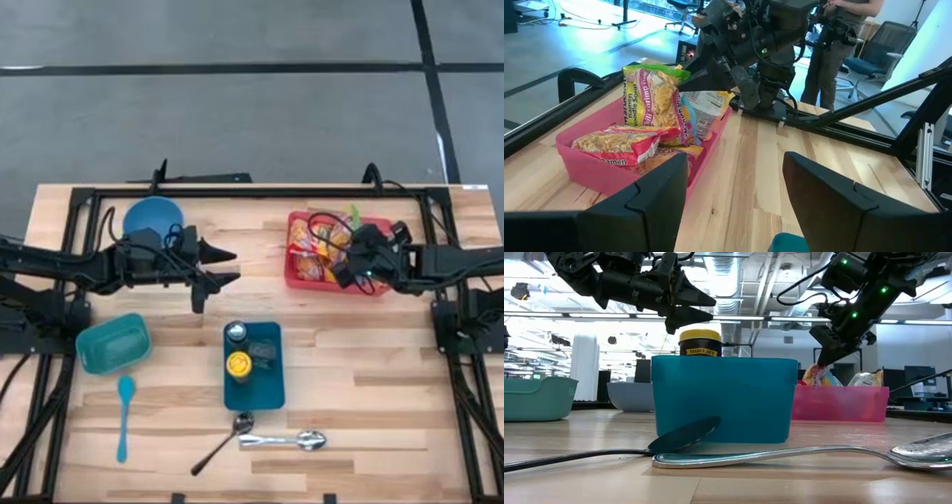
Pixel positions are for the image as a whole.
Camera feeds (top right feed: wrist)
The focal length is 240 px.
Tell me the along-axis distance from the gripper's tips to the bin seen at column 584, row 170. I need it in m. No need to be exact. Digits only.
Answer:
0.17
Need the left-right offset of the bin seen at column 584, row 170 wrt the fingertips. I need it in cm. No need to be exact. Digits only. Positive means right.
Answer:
-18
